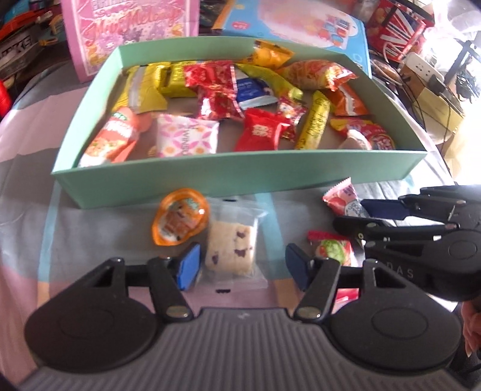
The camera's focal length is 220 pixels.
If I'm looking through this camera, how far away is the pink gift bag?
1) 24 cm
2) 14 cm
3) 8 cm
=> 1)
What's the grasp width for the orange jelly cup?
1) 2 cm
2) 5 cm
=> 2)
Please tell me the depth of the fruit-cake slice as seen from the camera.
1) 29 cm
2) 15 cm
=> 2)
